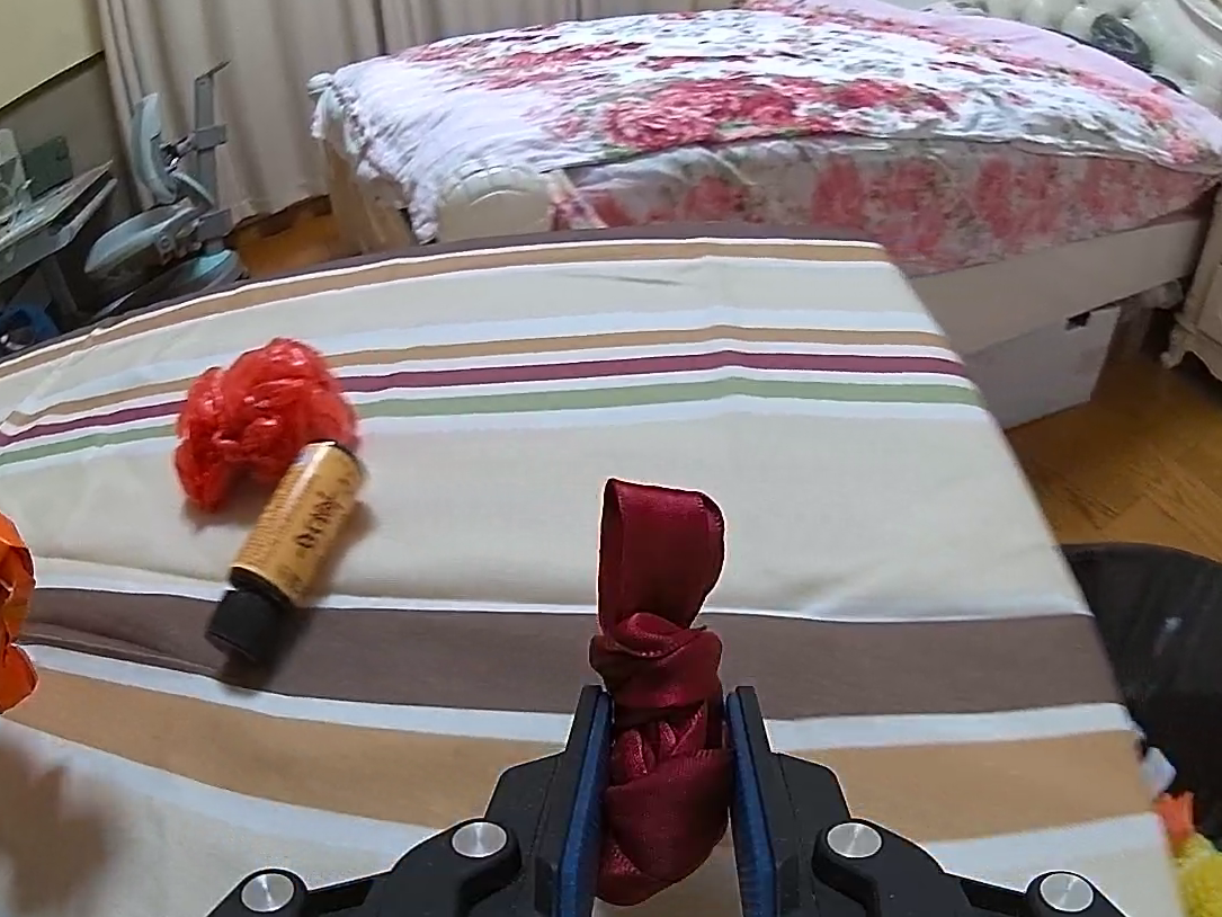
### Counting pixel columns from the left edge, does the red plastic wad come before the middle column?
yes

### Does moving the red plastic wad to the image centre require decreasing its x-coordinate?
no

